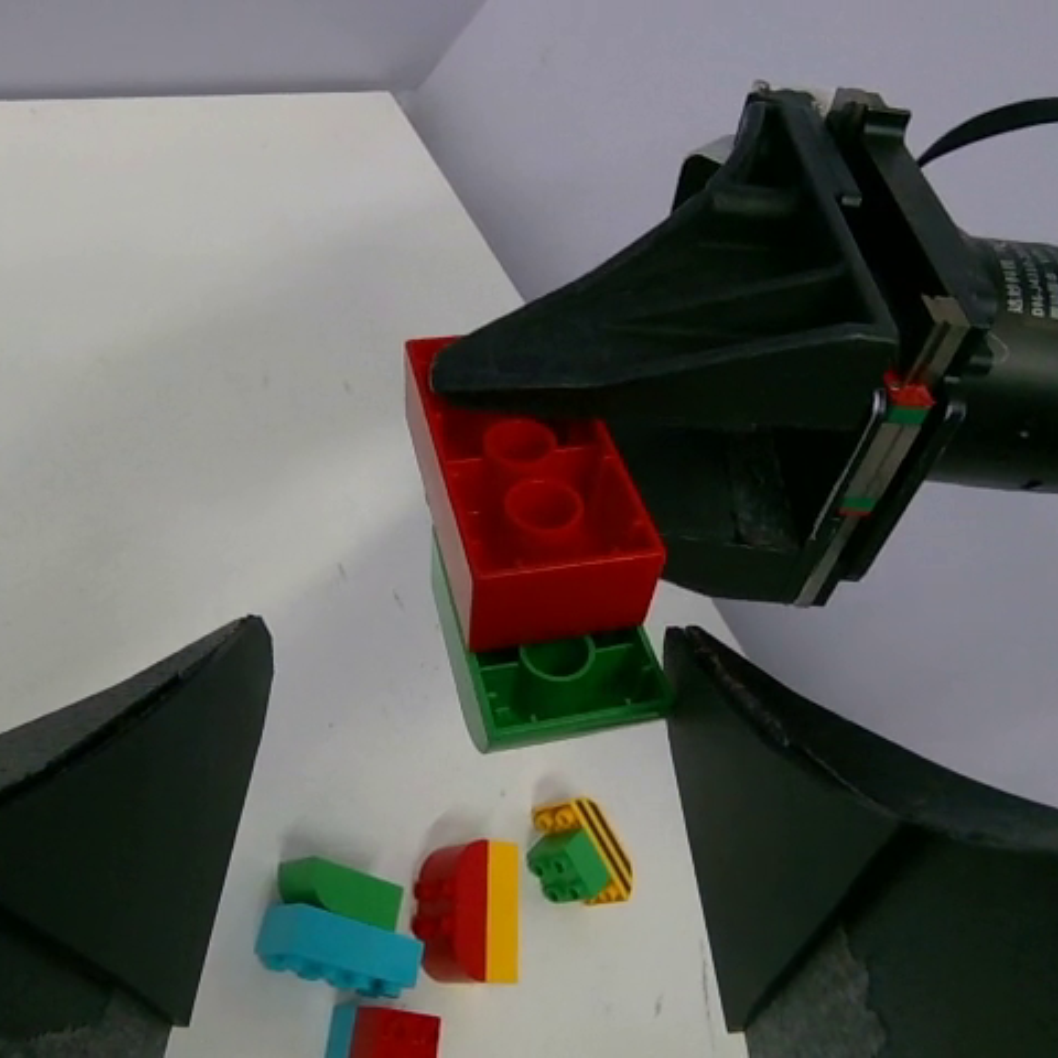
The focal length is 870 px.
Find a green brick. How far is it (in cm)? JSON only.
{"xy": [571, 871], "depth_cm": 45.5}
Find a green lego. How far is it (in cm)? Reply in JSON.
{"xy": [320, 882], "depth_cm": 35.9}
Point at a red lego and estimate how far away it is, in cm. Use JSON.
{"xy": [547, 534], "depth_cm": 13.3}
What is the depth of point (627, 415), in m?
0.154
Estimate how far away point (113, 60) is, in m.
0.464
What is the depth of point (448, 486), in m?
0.142
